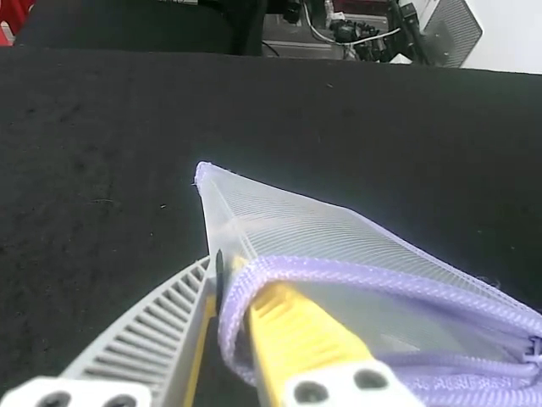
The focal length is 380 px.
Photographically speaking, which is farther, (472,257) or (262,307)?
(472,257)

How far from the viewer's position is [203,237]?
291mm

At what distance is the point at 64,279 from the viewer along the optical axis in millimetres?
267

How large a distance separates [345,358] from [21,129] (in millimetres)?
339

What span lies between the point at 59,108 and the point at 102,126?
0.139 feet

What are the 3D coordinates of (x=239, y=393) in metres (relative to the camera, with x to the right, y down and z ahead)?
(-0.014, 0.123, 0.243)

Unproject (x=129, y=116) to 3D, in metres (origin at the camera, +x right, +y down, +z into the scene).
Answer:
(-0.115, -0.072, 0.339)

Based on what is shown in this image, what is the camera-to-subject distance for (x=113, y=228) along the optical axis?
0.288 m

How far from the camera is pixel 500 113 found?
37.9 cm

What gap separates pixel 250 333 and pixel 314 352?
0.079ft

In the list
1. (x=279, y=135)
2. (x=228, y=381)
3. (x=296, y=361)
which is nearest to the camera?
(x=296, y=361)

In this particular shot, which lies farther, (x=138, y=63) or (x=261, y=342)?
(x=138, y=63)

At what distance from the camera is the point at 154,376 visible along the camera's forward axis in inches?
3.09

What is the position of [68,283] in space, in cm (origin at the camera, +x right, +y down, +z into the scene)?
(-13.3, 5.9, 26.6)

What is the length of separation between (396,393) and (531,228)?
0.322 m

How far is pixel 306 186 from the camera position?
32.0cm

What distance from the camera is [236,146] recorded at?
0.335 meters

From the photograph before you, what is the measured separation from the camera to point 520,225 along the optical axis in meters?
0.318

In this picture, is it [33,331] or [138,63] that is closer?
[33,331]

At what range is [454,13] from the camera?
0.750 metres

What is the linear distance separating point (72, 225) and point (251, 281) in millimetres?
228

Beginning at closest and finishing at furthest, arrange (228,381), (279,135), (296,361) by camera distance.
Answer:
1. (296,361)
2. (228,381)
3. (279,135)

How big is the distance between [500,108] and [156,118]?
33.3 centimetres
